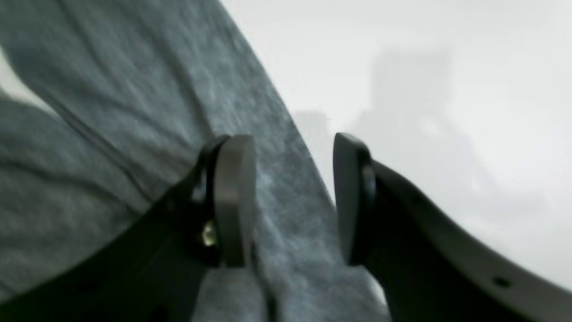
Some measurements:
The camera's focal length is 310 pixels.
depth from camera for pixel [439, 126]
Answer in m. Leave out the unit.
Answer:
0.176
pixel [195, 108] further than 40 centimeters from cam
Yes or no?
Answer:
No.
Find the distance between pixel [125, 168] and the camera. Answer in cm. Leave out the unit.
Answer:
18.0
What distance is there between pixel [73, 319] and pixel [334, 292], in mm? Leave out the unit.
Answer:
159
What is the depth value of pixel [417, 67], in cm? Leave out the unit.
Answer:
17.7
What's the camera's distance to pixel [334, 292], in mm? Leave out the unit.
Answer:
183
